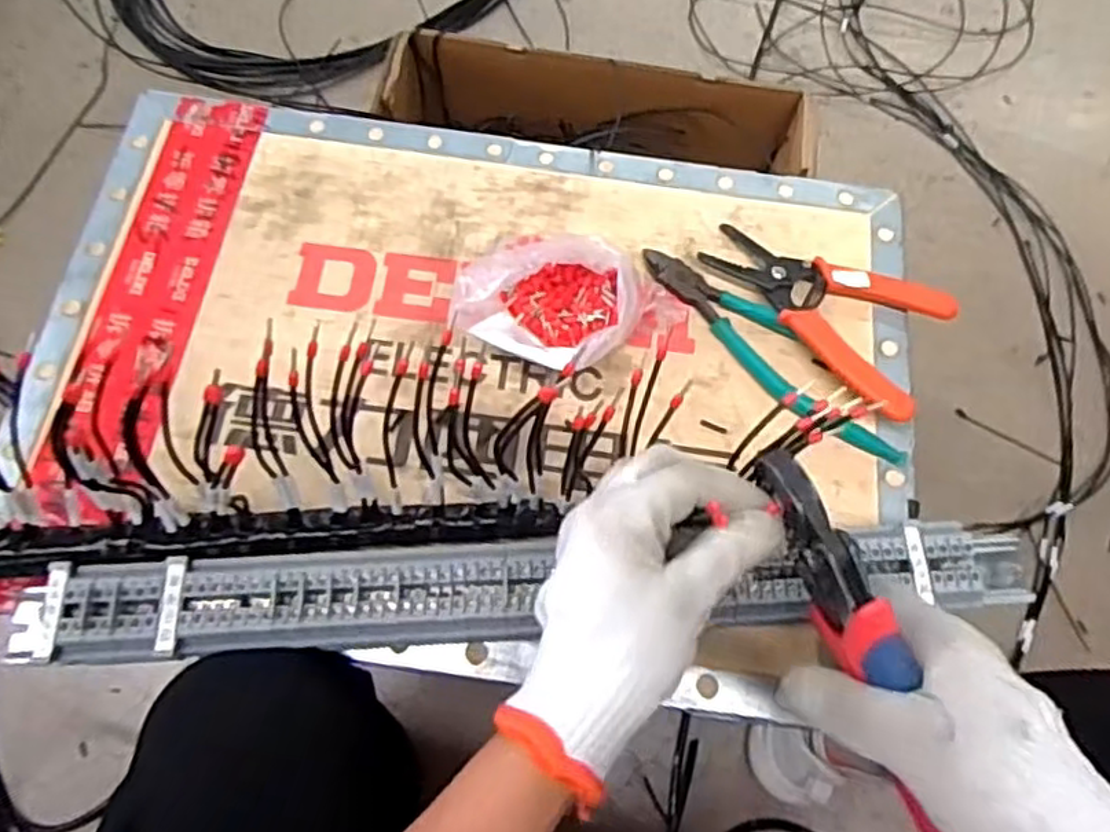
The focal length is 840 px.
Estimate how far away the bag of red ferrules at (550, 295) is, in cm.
47.1
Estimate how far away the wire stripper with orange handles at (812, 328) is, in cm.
49.8
